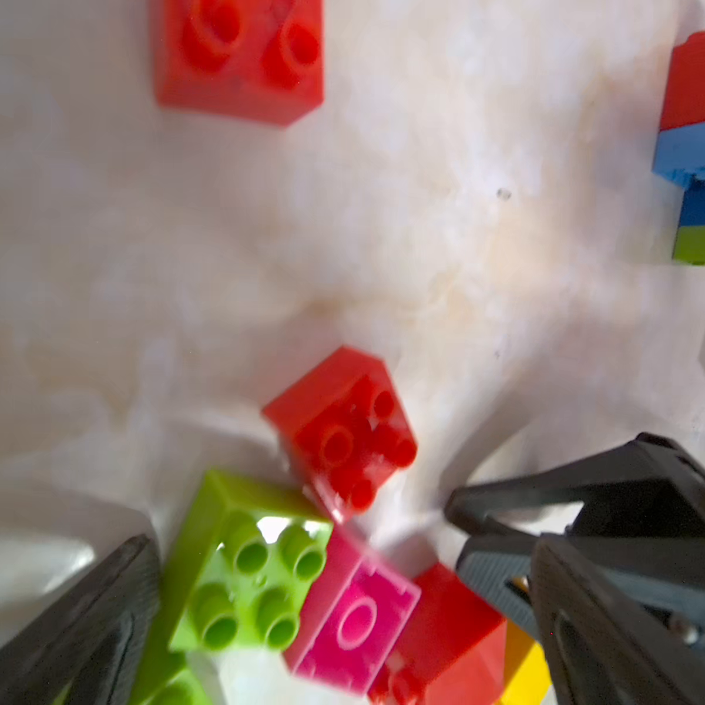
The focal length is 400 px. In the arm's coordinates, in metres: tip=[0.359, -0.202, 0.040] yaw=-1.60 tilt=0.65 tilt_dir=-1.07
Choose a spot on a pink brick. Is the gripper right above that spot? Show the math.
Pink brick: pixel (362, 600)
Spot straight below the gripper: (321, 542)
Gap right in the image ≈ 0.015 m
Gap up in the image ≈ -0.024 m
Image right, in the arm's axes = (cos(yaw), sin(yaw)) = (cos(-1.60), sin(-1.60)) = (-0.029, -1.000)
Image up, in the arm's axes = (-sin(yaw), cos(yaw)) = (1.000, -0.029)
Move = gap right * image right + gap up * image up = 0.015 * (-0.029, -1.000) + (-0.024) * (1.000, -0.029) = (-0.024, -0.014) m
Goal = tip + move = (0.359, -0.202) + (-0.024, -0.014) = (0.335, -0.216) m
Distance to move = sqrt((-0.024)^2 + (-0.014)^2) = 0.028 m
Lined up (within 0.02 m)? 0.028 >= 0.02, so no
